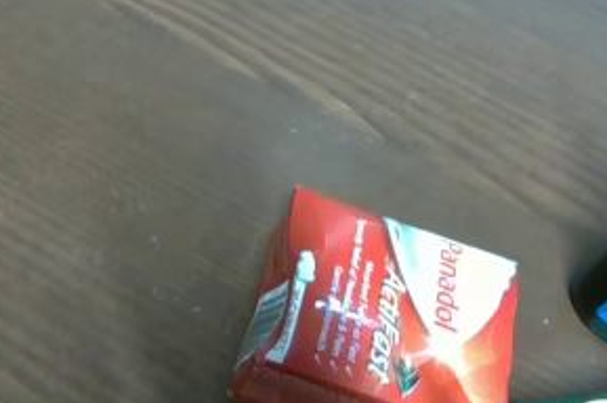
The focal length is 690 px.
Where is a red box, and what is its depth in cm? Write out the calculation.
Location: (374, 355)
Edge pixels: (261, 290), (510, 373)
Apparent span = sqrt((510 - 261)^2 + (373 - 290)^2) = 262 px
Real span ≈ 8.4 cm
Distance from the camera = focal length * real span / apparent span = 690 * 8.4 / 262 = 22.1 cm
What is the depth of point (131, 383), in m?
0.214
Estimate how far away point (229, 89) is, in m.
0.307
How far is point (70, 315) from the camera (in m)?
0.222
